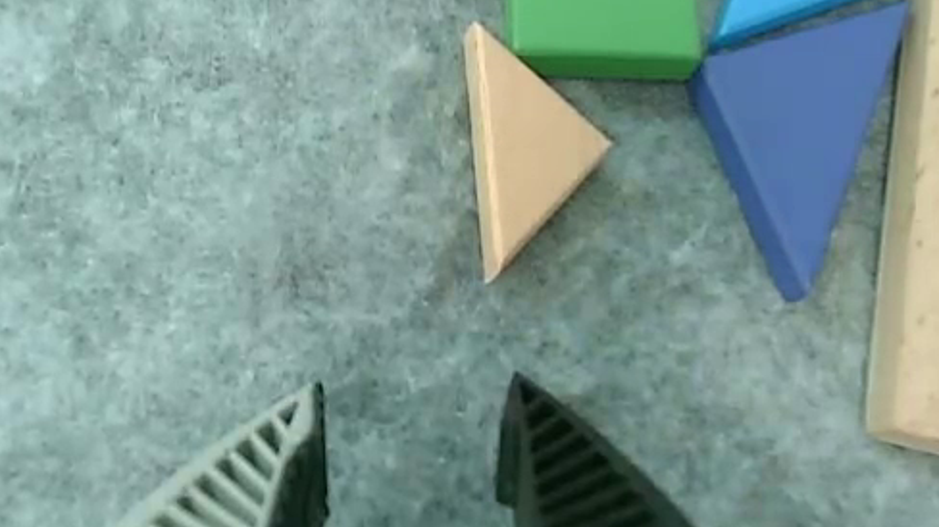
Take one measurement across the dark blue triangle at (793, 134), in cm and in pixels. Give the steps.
Real size ≈ 3.1 cm
Opposite edges: (693, 99), (856, 156)
Size in pixels = √((856 − 693)² + (156 − 99)²) = 173 px
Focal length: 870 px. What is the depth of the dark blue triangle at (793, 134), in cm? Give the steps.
Depth = focal length × real size / size in pixels = 870 × 3.1 / 173 = 15.6 cm
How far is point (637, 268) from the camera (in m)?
0.160
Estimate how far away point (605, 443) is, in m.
0.115
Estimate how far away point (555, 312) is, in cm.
15.6
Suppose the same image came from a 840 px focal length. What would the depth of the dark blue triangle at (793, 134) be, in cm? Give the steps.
Depth = focal length × real size / size in pixels = 840 × 3.1 / 173 = 15.1 cm
